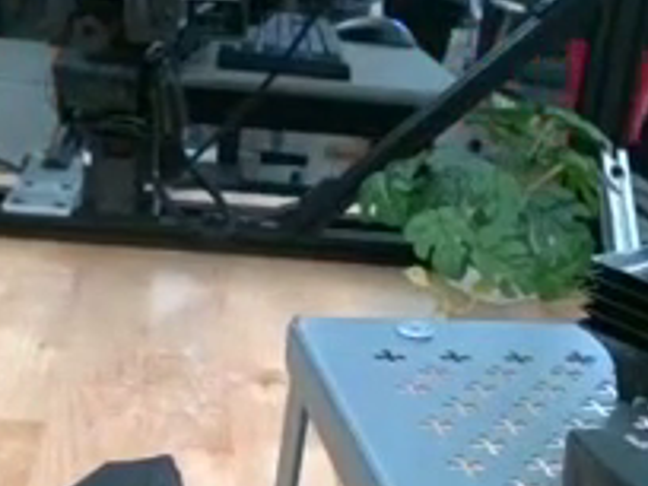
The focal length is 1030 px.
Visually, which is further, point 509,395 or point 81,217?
point 81,217

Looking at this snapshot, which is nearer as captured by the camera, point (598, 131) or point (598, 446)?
point (598, 446)

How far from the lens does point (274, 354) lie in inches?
24.11

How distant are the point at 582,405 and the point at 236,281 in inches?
20.18

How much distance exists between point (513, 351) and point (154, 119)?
0.541 m

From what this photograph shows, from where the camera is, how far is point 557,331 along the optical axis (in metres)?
0.272

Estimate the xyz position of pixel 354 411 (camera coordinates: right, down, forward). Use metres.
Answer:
(0.006, 0.035, 0.215)

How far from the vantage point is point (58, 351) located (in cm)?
58.0

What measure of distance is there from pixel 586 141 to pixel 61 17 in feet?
1.262

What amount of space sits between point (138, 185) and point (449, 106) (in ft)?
0.785

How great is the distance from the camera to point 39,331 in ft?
1.972

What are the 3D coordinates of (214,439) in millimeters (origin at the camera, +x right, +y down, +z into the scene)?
(-55, 98, 505)

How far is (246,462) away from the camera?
489 millimetres

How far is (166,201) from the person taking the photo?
0.794 metres

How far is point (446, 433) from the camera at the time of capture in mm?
210

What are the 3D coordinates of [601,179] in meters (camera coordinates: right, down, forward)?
(0.196, -0.044, 0.747)

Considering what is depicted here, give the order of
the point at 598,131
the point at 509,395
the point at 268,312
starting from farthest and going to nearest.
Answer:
the point at 598,131
the point at 268,312
the point at 509,395

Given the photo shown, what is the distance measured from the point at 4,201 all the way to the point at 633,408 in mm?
630

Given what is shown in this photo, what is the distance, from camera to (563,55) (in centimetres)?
80.3

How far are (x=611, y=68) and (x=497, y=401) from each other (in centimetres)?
59.7

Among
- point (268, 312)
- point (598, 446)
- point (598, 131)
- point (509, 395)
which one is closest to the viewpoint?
point (598, 446)

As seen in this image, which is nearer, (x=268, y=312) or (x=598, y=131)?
(x=268, y=312)

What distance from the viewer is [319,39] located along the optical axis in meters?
1.391
